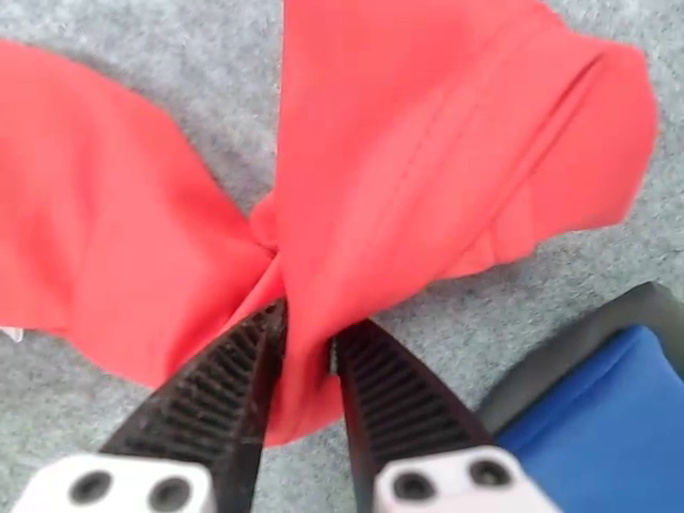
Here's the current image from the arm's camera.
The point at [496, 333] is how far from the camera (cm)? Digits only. 18.8
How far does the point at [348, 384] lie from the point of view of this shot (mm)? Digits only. 105
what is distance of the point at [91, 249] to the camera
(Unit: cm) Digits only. 14.7
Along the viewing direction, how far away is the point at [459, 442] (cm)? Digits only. 8.5
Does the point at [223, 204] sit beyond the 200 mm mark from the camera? No.
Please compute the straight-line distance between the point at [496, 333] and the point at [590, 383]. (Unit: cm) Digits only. 4.6
